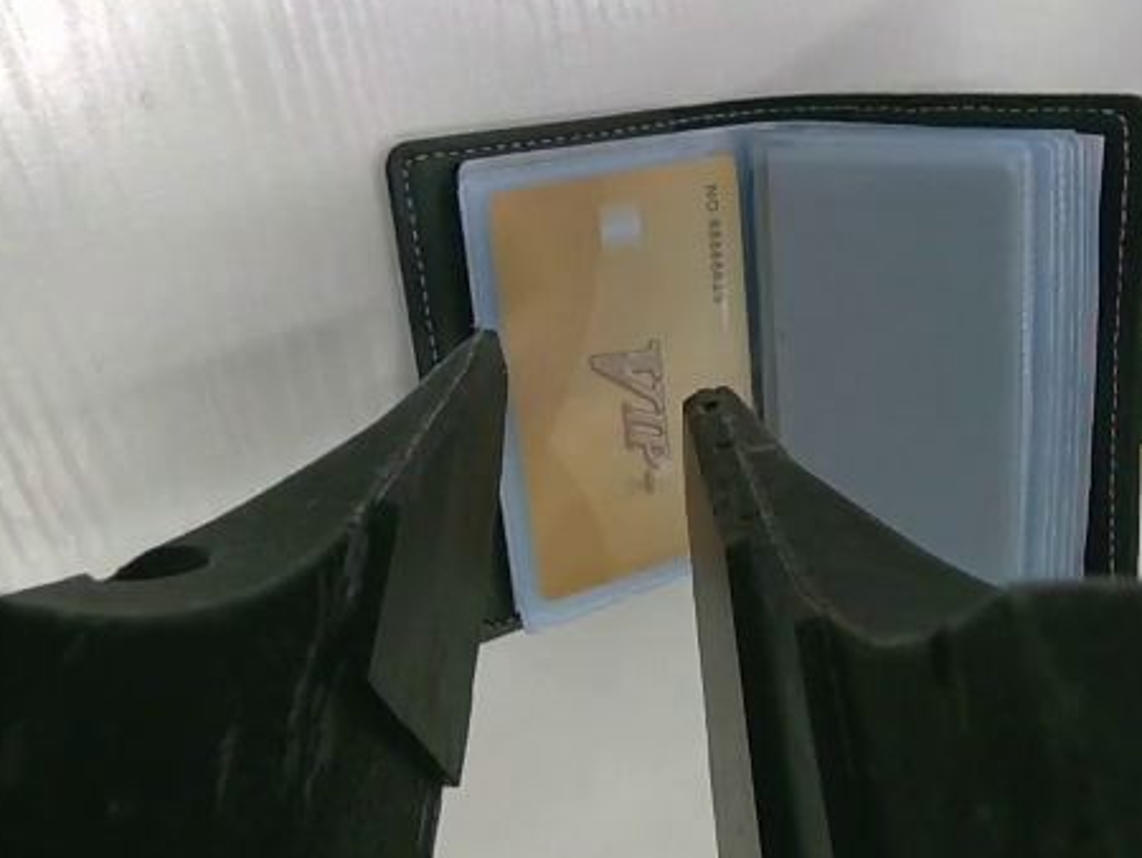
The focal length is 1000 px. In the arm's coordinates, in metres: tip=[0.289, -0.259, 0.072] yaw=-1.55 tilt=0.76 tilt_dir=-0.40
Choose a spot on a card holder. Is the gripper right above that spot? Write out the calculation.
Card holder: at (1125, 120)
Where the gripper would land: (518, 340)
Gap right in the picture ≈ 0.086 m
Gap up in the picture ≈ 0.041 m
Picture right, in the arm's axes = (cos(yaw), sin(yaw)) = (cos(-1.55), sin(-1.55)) = (0.021, -1.000)
Picture up, in the arm's axes = (-sin(yaw), cos(yaw)) = (1.000, 0.021)
Move = gap right × picture right + gap up × picture up = 0.086 × (0.021, -1.000) + 0.041 × (1.000, 0.021) = (0.043, -0.085) m
Target = tip + move = (0.289, -0.259) + (0.043, -0.085) = (0.332, -0.344) m
Length of the move = √(0.043² + (-0.085)²) = 0.095 m
Lined up (within 0.02 m)? 0.095 ≥ 0.02, so no
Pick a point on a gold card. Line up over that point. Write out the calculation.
Gold card: at (617, 265)
Where the gripper would land: (518, 340)
Gap right in the picture ≈ 0.021 m
Gap up in the picture ≈ 0.013 m
Picture right, in the arm's axes = (cos(yaw), sin(yaw)) = (cos(-1.55), sin(-1.55)) = (0.021, -1.000)
Picture up, in the arm's axes = (-sin(yaw), cos(yaw)) = (1.000, 0.021)
Move = gap right × picture right + gap up × picture up = 0.021 × (0.021, -1.000) + 0.013 × (1.000, 0.021) = (0.013, -0.021) m
Target = tip + move = (0.289, -0.259) + (0.013, -0.021) = (0.302, -0.280) m
Length of the move = √(0.013² + (-0.021)²) = 0.025 m
Already lined up (within 0.02 m)? 0.025 ≥ 0.02, so no
